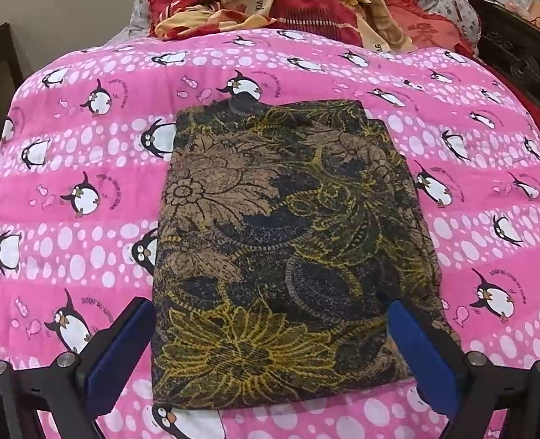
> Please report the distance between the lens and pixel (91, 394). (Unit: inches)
2.1 inches.
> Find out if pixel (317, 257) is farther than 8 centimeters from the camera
Yes.
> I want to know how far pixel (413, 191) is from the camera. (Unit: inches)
9.1 inches.
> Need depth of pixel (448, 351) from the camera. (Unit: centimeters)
6.7 centimeters.
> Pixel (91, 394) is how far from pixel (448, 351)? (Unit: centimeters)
10.5 centimeters.
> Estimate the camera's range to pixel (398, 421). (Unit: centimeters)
14.3 centimeters.
